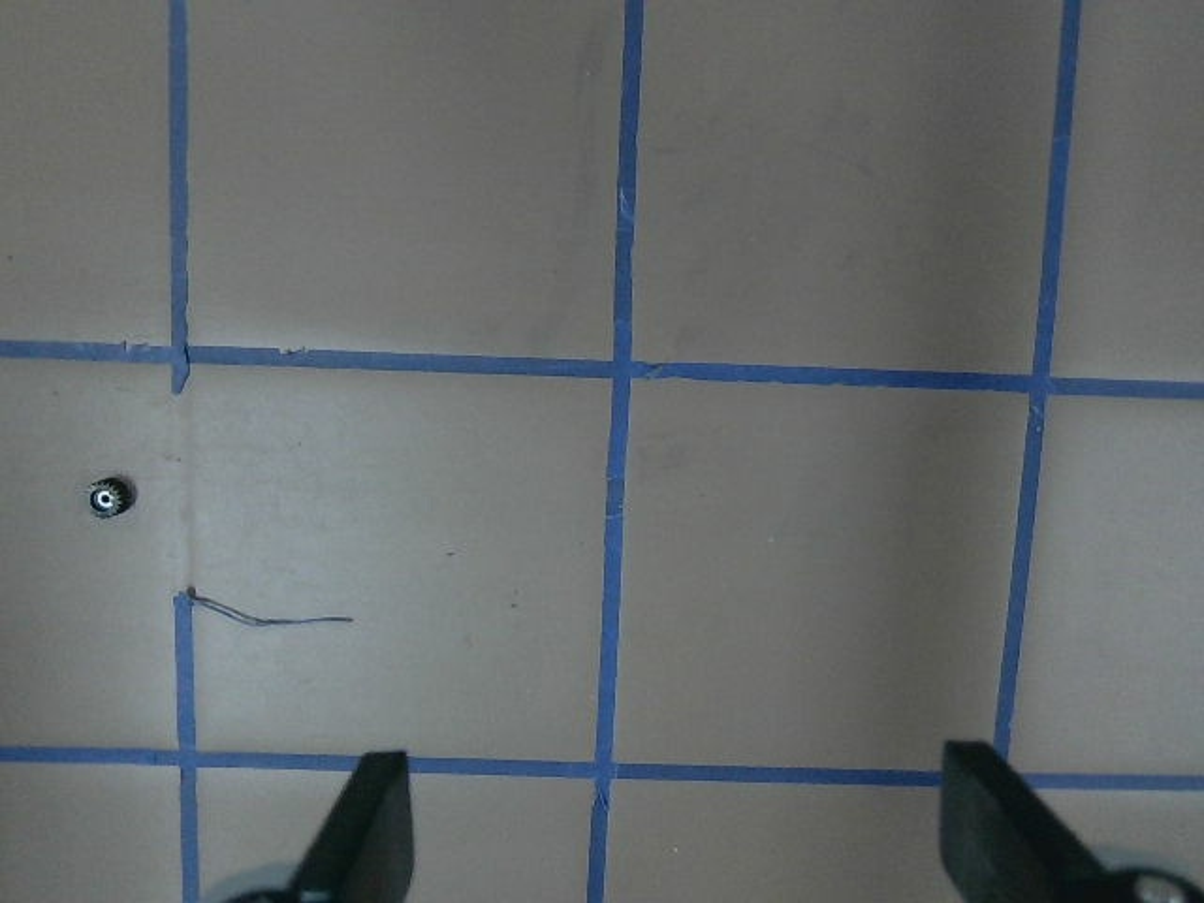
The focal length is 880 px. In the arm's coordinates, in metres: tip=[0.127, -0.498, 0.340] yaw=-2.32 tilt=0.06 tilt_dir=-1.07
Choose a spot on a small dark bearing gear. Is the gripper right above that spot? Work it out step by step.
Small dark bearing gear: pixel (110, 497)
Going straight down, the gripper lands at: (618, 517)
Error right in the image ≈ -0.285 m
Error up in the image ≈ 0.020 m
Image right, in the arm's axes = (cos(yaw), sin(yaw)) = (cos(-2.32), sin(-2.32)) = (-0.681, -0.732)
Image up, in the arm's axes = (-sin(yaw), cos(yaw)) = (0.732, -0.681)
Move = error right × image right + error up × image up = -0.285 × (-0.681, -0.732) + 0.020 × (0.732, -0.681) = (0.209, 0.195) m
Goal = tip + move = (0.127, -0.498) + (0.209, 0.195) = (0.336, -0.303) m
Distance to move = √(0.209² + 0.195²) = 0.286 m
Lined up (within 0.02 m)? 0.286 ≥ 0.02, so no
